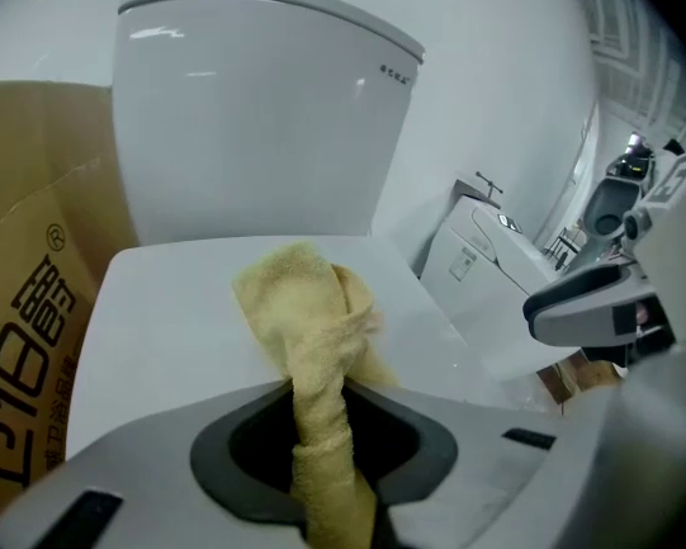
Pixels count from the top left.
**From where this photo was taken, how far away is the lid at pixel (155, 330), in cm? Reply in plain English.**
Relative to the camera, the lid at pixel (155, 330) sits at a depth of 10 cm.

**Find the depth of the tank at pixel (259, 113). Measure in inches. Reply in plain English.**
The tank at pixel (259, 113) is at a depth of 6 in.

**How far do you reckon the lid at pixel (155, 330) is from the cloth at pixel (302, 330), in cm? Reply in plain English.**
distance from the lid at pixel (155, 330) to the cloth at pixel (302, 330) is roughly 12 cm

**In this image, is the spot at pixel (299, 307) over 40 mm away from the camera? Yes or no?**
yes

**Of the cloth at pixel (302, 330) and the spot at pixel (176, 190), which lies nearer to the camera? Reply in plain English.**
Of the two, the cloth at pixel (302, 330) and the spot at pixel (176, 190), the one nearest the camera is the cloth at pixel (302, 330).

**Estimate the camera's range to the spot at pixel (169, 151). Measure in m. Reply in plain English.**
The spot at pixel (169, 151) is at a depth of 0.14 m.

